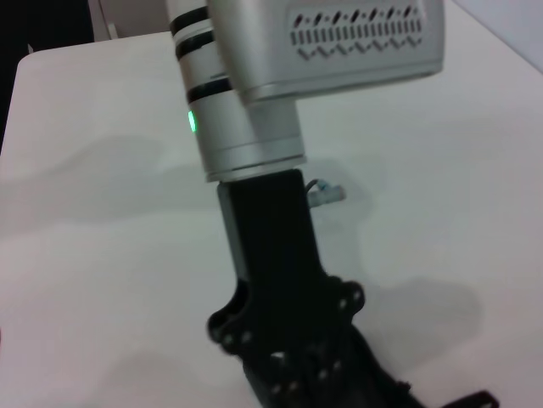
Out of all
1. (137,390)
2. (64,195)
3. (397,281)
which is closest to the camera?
(137,390)

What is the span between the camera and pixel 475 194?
45.2 centimetres

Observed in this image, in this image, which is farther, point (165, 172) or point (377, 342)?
point (165, 172)

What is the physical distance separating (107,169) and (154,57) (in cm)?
20.8

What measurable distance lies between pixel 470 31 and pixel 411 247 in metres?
0.376

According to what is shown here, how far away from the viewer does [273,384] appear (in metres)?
0.248

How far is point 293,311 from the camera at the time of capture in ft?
0.817

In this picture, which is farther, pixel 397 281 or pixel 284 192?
pixel 397 281

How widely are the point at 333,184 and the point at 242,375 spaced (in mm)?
196

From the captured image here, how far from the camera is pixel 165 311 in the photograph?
37.8 centimetres

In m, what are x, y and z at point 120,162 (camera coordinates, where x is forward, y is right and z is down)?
(0.498, -0.151, -0.041)

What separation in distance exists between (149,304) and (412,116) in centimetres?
32.4

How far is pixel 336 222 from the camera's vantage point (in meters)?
0.433

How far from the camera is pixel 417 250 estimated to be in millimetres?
410

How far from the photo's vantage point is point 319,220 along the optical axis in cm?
43.6

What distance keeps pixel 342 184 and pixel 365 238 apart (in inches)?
2.60

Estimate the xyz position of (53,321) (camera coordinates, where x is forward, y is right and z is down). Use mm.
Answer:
(375, -162, 84)

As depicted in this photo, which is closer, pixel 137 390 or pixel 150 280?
pixel 137 390

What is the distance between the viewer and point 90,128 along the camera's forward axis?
53.7 centimetres

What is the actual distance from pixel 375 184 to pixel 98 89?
337mm

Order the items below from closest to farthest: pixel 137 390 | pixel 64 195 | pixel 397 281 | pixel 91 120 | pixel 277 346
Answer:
pixel 277 346, pixel 137 390, pixel 397 281, pixel 64 195, pixel 91 120

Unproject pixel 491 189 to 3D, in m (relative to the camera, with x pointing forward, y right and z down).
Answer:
(0.455, 0.188, -0.014)

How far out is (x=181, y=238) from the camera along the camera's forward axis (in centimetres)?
42.7
